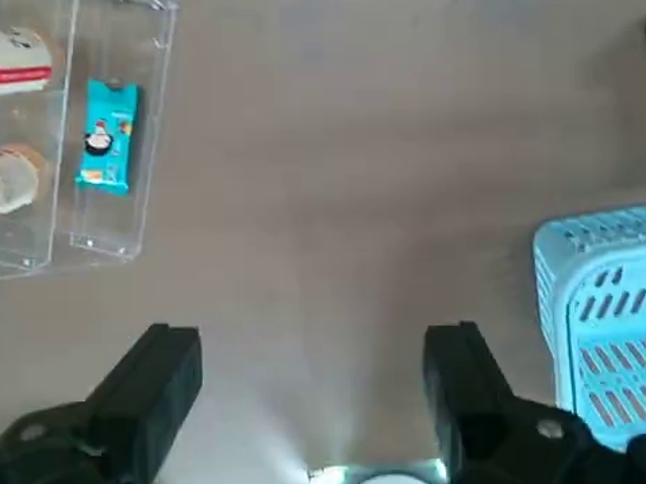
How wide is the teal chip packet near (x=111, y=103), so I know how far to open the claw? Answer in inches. 1.9 inches
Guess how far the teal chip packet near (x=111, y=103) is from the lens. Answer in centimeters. 57.4 centimeters
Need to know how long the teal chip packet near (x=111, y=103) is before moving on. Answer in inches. 4.7 inches
